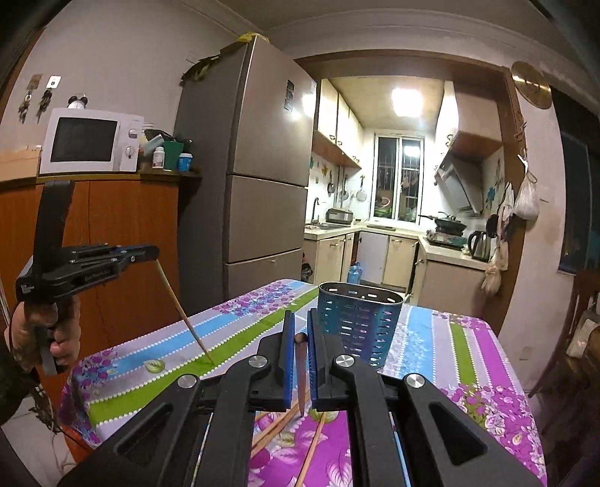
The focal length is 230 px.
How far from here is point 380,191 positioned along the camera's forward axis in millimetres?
3244

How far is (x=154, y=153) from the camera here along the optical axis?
2.305 ft

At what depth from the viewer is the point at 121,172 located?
63.7cm

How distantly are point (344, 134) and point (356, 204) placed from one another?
122.4cm

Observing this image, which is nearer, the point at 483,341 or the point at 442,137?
the point at 483,341

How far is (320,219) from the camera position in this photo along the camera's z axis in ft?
9.707

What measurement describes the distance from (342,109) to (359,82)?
0.443 metres

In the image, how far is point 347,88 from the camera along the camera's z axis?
191.1cm

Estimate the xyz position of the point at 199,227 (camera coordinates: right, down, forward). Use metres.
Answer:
(-0.438, -0.125, 0.950)

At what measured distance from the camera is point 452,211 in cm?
258.1

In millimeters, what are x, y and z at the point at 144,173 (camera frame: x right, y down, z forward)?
(-572, -306, 678)

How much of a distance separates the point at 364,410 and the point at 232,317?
52.6 cm

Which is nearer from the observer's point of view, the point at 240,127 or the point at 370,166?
the point at 240,127

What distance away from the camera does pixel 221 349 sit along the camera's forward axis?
40.4 cm

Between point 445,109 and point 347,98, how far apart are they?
1.122 metres

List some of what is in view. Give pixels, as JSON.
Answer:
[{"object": "chopstick", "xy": [301, 374]}]

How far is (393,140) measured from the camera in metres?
2.971

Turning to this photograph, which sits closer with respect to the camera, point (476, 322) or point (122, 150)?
point (476, 322)
